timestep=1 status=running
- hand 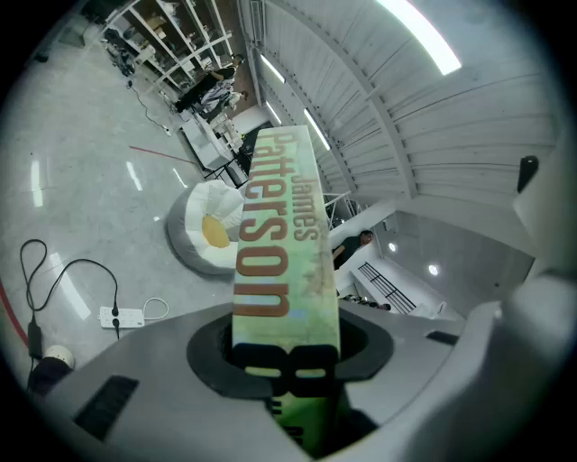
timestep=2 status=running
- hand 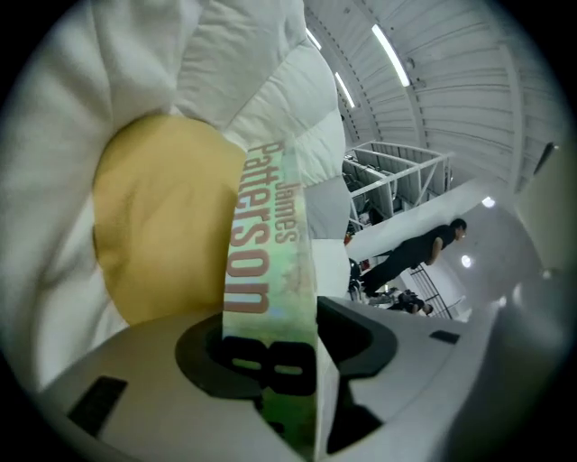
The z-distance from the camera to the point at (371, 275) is 1.39 metres.
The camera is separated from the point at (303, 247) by 0.08 metres.
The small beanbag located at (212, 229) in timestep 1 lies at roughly 1.21 metres from the camera.
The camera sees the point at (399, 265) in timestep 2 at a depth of 1.24 metres.
